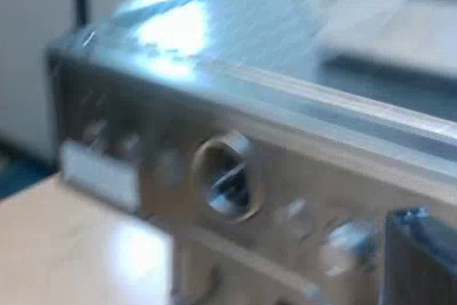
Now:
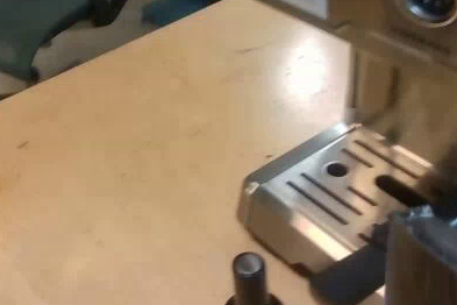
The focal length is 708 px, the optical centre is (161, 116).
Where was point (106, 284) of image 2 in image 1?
out of view
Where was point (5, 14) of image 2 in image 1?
out of view
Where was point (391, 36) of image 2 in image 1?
[198, 227]
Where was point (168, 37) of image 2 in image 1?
out of view
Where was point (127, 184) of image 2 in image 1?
out of view
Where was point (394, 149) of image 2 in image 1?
out of view
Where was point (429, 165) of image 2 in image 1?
out of view
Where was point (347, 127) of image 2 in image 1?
out of view
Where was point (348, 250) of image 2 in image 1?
out of view
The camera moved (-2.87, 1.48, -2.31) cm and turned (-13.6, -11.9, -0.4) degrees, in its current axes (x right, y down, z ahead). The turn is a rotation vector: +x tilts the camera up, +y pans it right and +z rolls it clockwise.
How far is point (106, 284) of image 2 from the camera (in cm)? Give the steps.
Same point in image 1: out of view, so can't triangulate
Estimated depth: about 60.2 cm
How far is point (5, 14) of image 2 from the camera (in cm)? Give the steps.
Same point in image 1: out of view, so can't triangulate
Estimated depth: about 155.9 cm
